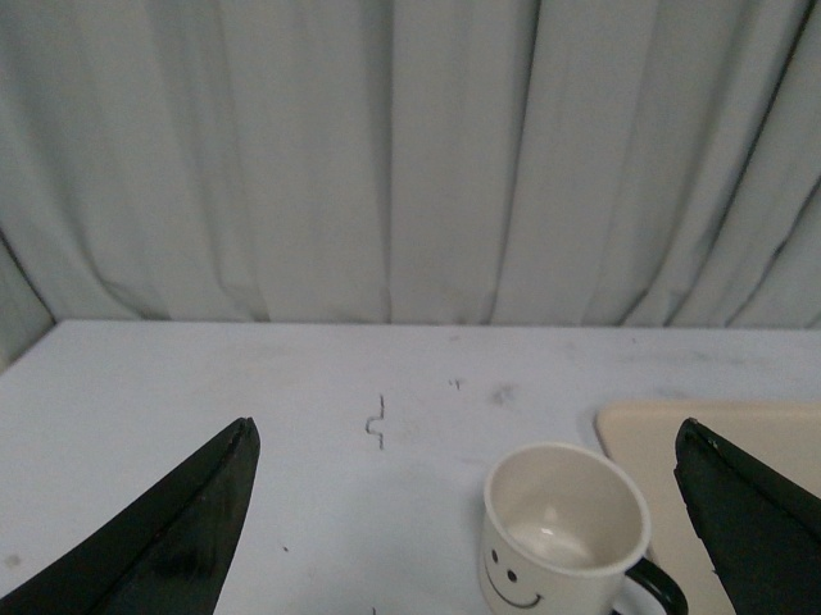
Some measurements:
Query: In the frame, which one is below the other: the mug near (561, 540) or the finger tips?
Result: In the frame, the mug near (561, 540) is below the finger tips.
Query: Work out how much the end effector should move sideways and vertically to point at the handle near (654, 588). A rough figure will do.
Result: Move 12 cm to the right and 19 cm down.
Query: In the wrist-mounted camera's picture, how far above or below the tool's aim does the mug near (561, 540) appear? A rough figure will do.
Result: Move 26 cm down.
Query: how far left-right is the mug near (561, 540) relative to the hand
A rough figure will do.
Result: About 10 cm to the right.
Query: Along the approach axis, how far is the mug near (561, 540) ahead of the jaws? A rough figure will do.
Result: 16 cm from the fingertips.
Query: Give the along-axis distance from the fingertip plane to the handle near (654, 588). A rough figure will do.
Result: Something like 8 cm.
